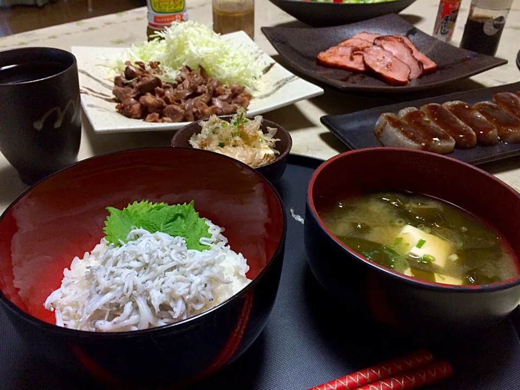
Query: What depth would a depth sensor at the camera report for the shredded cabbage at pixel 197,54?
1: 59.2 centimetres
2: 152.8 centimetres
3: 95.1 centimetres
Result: 1: 59.2 centimetres
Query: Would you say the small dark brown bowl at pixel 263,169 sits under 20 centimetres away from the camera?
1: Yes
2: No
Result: 2: No
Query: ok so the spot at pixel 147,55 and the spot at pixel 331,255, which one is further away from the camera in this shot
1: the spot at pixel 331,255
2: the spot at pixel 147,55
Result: 2: the spot at pixel 147,55
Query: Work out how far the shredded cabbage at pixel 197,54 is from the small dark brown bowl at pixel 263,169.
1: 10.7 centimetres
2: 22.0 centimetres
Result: 2: 22.0 centimetres
